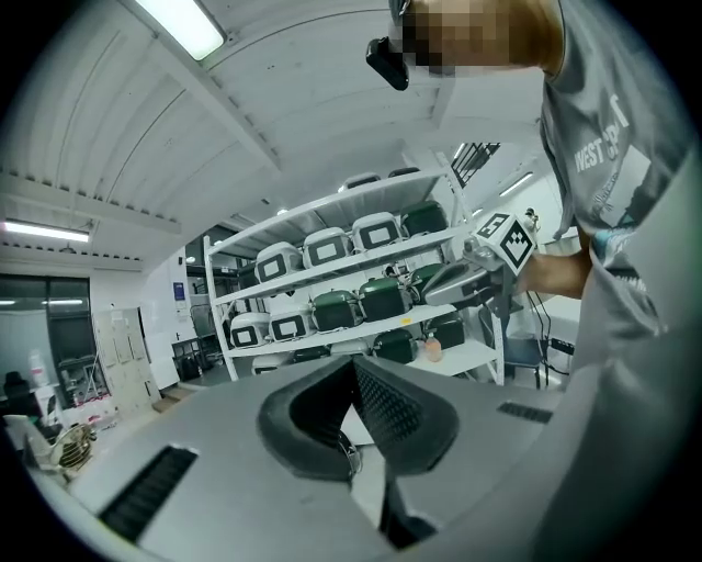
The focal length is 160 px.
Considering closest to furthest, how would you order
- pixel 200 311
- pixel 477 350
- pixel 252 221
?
pixel 477 350 → pixel 200 311 → pixel 252 221

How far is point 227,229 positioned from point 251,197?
544.0cm

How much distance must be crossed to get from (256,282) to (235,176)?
1432 millimetres

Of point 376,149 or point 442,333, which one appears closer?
point 442,333

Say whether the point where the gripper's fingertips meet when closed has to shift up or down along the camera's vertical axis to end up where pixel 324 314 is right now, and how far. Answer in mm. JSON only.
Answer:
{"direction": "down", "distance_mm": 179}

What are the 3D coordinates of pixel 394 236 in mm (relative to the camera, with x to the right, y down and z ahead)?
(272, -260, 994)

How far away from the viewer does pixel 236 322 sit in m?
1.088

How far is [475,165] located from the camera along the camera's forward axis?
131.09 inches

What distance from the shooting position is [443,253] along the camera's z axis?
4.706 ft

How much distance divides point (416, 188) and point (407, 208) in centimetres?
24.2

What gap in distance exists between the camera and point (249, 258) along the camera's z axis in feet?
5.387

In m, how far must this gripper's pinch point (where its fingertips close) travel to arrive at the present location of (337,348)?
1.189

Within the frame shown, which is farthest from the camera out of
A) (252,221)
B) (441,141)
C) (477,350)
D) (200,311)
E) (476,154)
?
(252,221)

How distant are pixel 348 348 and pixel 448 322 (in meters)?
0.777

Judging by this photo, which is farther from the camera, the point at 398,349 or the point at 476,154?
the point at 476,154

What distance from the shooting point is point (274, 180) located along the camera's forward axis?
1.751 metres

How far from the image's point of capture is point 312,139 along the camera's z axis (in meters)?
1.477

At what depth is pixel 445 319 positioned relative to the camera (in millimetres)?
1147

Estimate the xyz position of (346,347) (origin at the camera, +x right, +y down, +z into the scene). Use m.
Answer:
(-0.034, 0.515, 1.175)

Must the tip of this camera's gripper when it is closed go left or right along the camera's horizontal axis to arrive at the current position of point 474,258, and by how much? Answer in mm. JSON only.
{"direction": "right", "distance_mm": 197}

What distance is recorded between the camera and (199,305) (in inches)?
144.05

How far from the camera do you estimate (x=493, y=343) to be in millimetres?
952

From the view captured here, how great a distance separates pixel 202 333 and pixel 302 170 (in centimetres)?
474.1

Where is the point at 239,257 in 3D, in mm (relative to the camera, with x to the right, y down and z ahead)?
(-1149, -217, 1521)

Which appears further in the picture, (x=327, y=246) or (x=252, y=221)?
(x=252, y=221)

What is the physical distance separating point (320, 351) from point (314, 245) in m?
0.801

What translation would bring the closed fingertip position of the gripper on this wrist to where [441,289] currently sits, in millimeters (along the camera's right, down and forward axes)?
(132, -37, 125)
